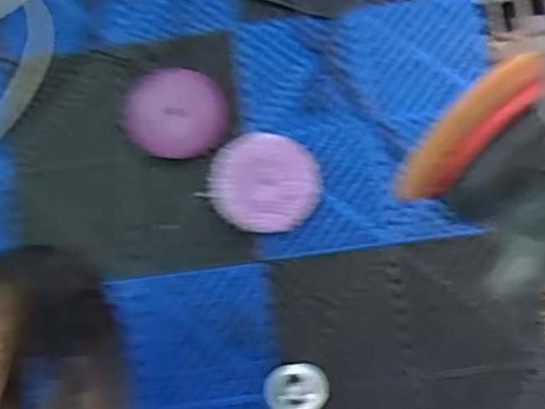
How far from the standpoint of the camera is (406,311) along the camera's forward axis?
3.110 ft

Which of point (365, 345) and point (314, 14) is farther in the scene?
point (314, 14)

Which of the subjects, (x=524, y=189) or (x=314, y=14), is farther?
(x=314, y=14)

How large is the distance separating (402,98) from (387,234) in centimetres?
22.2

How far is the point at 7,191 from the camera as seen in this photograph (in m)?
1.030

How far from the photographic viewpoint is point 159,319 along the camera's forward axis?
0.969 metres

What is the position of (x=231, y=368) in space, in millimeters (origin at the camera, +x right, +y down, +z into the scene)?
(-61, 246, 946)

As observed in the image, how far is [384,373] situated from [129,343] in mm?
385

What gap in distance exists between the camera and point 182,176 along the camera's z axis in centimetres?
101.3

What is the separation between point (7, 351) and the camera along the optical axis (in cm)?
63.4

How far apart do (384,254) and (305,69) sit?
0.325 meters

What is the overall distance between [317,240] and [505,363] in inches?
12.94

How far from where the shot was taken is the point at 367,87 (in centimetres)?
101.9

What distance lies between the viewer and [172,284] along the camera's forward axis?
974mm

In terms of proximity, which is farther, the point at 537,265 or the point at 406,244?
the point at 406,244

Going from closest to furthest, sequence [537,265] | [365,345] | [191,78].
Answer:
[537,265] < [365,345] < [191,78]

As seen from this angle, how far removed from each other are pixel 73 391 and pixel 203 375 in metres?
0.201

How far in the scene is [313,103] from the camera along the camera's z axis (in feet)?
3.333

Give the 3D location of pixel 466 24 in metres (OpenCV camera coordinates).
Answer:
(0.320, -0.296, 1.029)

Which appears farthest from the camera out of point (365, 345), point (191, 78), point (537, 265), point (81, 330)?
point (191, 78)

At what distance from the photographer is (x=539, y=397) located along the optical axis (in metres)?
0.908

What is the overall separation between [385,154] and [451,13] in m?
0.263

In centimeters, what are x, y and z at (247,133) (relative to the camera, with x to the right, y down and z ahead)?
(-4.0, -11.3, 100.8)
